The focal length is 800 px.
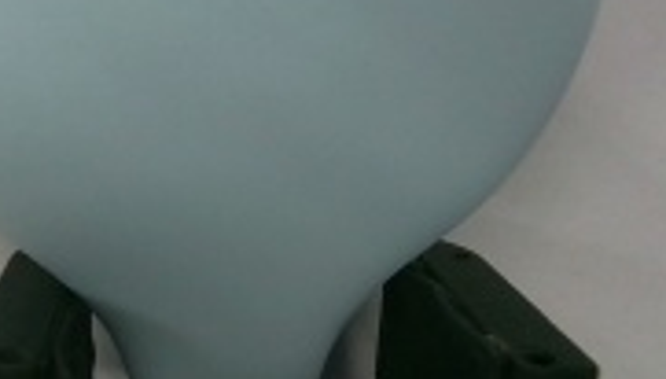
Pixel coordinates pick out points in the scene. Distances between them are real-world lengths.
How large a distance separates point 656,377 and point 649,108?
3.9 cm

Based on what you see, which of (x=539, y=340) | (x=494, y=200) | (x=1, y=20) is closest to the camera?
(x=1, y=20)

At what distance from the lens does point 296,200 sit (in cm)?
6.3

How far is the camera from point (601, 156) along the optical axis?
4.74 inches

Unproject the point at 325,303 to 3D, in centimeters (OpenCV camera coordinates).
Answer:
(-0.1, 1.0, 6.9)

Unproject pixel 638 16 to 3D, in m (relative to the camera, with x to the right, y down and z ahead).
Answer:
(0.040, -0.023, 0.119)

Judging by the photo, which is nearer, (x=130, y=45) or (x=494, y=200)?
(x=130, y=45)

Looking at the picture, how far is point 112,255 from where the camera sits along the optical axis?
0.063 meters

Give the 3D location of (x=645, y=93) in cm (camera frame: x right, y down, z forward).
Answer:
(4.1, -1.3, 12.0)

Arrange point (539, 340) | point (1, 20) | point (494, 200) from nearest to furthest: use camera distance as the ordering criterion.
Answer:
point (1, 20)
point (539, 340)
point (494, 200)

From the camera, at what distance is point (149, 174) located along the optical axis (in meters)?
0.061

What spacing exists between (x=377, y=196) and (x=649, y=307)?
0.075m

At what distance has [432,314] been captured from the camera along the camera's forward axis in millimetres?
83

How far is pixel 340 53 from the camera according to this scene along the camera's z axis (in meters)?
0.059

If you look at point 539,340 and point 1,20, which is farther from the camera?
point 539,340

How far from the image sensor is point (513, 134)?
2.59 inches

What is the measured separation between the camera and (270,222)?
0.064 meters

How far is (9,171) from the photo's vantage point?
6.0cm

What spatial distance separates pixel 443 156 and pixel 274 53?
1.6 cm

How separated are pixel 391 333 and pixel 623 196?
0.047 meters

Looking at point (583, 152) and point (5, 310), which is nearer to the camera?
point (5, 310)
